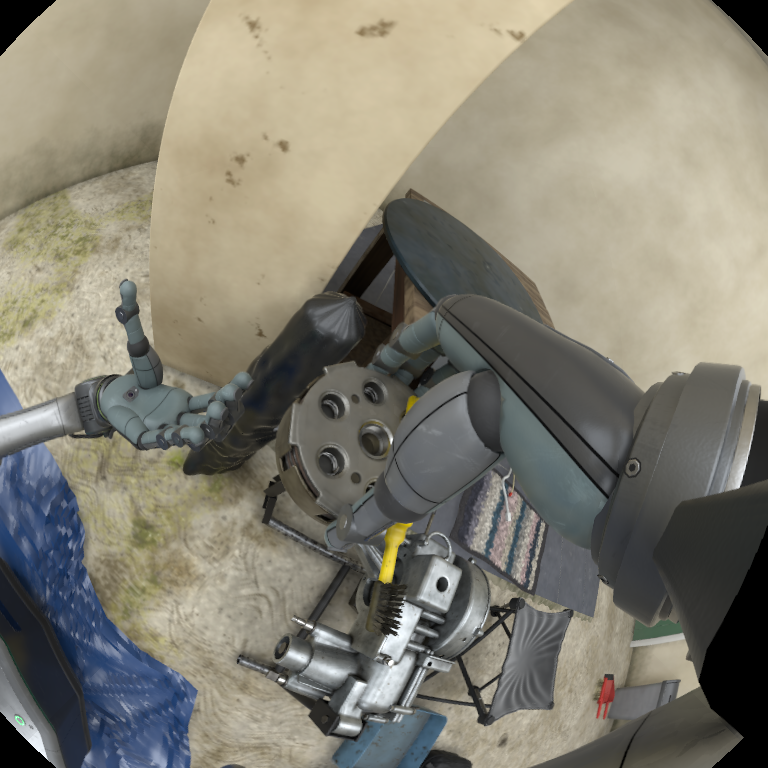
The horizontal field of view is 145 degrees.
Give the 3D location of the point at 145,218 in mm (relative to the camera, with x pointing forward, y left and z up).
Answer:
(726, 841, 584)

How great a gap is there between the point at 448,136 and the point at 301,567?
188.6cm

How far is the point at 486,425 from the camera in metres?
0.084

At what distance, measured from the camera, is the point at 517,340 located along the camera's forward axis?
3.33 inches

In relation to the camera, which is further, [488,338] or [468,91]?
[468,91]

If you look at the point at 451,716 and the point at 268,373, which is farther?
the point at 451,716

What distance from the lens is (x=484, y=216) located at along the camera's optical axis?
1383mm

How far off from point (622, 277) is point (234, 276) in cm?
170.2

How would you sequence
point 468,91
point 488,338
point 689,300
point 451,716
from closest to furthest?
point 488,338, point 468,91, point 451,716, point 689,300

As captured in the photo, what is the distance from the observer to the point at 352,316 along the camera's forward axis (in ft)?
1.209

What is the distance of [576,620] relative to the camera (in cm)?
97.1

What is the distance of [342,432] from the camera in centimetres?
18.2

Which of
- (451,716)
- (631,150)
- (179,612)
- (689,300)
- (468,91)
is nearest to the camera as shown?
(468,91)

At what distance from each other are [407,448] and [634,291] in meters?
1.771

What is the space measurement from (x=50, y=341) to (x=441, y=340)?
0.924m

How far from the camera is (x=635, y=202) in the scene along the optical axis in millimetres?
925

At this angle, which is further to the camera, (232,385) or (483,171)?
(483,171)

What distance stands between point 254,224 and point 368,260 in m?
0.474

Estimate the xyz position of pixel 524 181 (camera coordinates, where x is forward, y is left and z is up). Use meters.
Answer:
(1.170, -0.701, 1.010)

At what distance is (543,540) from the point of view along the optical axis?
3.469 feet

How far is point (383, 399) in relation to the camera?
21.5 centimetres

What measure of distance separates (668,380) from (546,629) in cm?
89.0

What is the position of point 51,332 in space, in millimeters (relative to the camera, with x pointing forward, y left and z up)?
(435, 857, 133)
